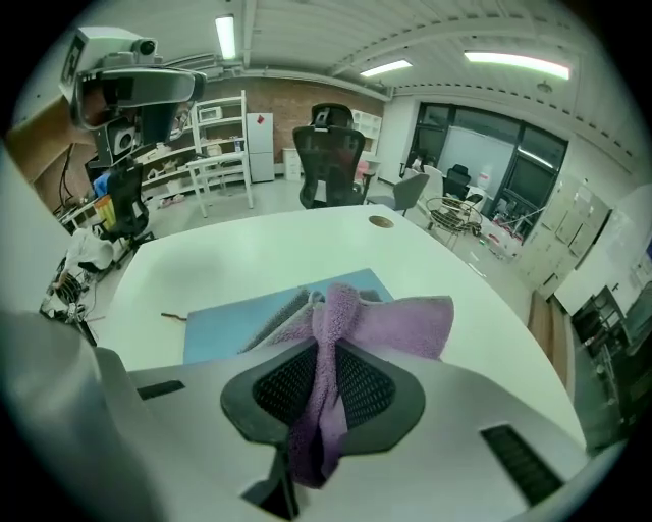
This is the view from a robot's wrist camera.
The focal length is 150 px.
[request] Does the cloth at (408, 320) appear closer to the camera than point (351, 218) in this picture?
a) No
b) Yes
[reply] b) Yes
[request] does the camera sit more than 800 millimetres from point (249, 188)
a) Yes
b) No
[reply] a) Yes
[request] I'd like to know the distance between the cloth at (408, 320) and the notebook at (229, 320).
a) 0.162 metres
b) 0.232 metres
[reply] a) 0.162 metres
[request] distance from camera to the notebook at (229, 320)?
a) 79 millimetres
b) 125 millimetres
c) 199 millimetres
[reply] b) 125 millimetres
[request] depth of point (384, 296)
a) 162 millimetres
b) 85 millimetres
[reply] a) 162 millimetres
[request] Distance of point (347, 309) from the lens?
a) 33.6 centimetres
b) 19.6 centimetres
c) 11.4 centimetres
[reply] c) 11.4 centimetres
